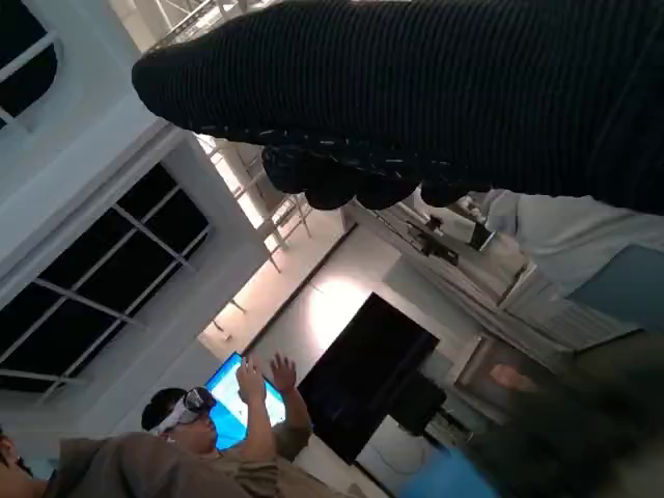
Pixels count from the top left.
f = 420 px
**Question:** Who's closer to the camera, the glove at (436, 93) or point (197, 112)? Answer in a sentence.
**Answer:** Checking the glove at (436, 93) against point (197, 112), the one with less depth is the glove at (436, 93).

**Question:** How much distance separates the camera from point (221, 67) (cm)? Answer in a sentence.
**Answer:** From where the picture was taken, point (221, 67) is about 7.4 centimeters away.

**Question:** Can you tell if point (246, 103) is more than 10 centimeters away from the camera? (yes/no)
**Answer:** no

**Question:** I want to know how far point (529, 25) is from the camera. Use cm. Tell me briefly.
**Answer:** The camera is separated from point (529, 25) by 5.3 centimeters.

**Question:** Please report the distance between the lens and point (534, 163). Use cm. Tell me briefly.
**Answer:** From the lens, point (534, 163) is about 5.7 centimeters away.

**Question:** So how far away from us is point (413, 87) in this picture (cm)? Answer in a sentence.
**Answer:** Seen from the camera, point (413, 87) lies at a depth of 6.0 centimeters.

